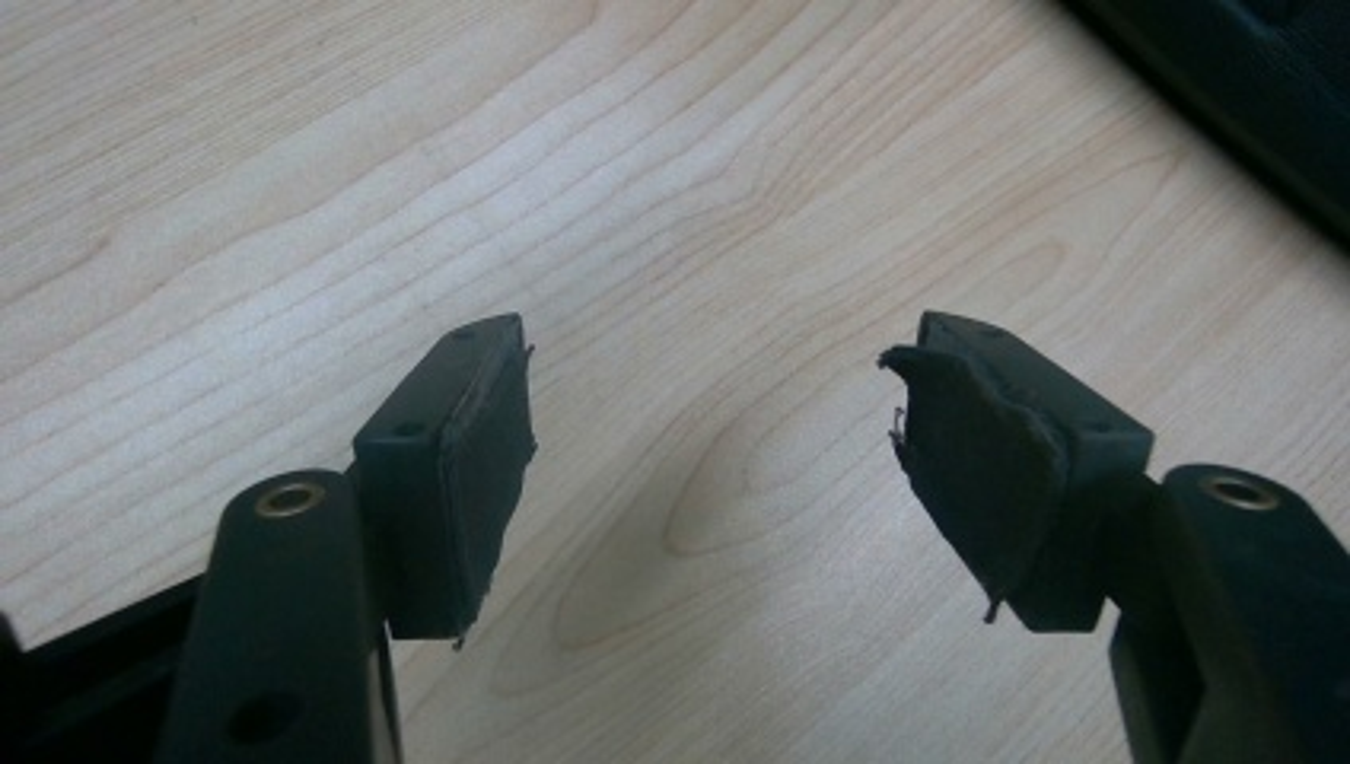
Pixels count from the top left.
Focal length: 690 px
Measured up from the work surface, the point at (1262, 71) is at 2.1cm.
